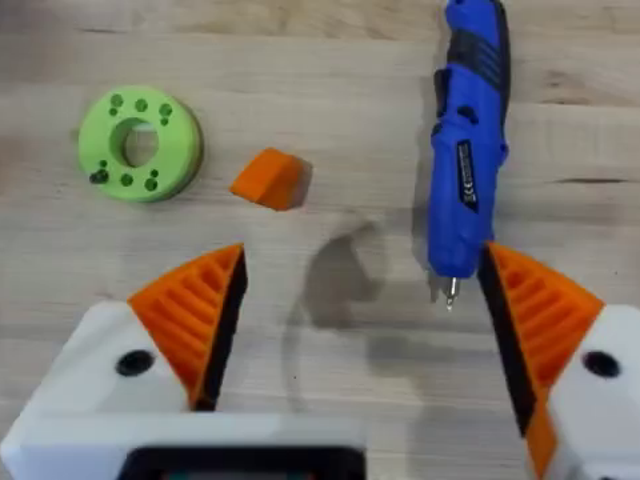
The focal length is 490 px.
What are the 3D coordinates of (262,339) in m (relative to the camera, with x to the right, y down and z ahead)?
(-0.045, 0.078, 0.387)

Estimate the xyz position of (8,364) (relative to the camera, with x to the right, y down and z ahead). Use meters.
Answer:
(-0.248, 0.100, 0.411)

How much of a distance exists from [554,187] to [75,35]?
39.8 cm

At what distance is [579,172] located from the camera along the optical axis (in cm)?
36.0

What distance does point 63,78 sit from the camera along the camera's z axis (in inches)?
16.00

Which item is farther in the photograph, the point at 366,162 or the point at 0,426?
the point at 0,426

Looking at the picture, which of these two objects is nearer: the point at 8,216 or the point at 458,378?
the point at 458,378

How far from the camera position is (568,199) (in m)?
0.360

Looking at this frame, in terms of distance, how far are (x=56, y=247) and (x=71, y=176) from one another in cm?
5.8

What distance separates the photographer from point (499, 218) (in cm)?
36.6

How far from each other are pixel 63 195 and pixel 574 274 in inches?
15.99

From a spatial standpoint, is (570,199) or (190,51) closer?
(570,199)

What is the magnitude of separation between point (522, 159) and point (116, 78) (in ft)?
1.072

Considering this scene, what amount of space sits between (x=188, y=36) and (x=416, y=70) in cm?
18.3

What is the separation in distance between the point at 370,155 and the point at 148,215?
0.596 ft

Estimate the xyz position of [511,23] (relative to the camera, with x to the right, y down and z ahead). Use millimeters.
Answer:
(148, -168, 366)

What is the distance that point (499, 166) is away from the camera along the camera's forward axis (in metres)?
0.340

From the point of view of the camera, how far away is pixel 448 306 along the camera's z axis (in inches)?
14.50

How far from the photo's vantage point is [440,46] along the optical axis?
1.221 ft

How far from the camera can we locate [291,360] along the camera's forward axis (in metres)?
0.385

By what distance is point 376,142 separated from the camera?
37.7 centimetres
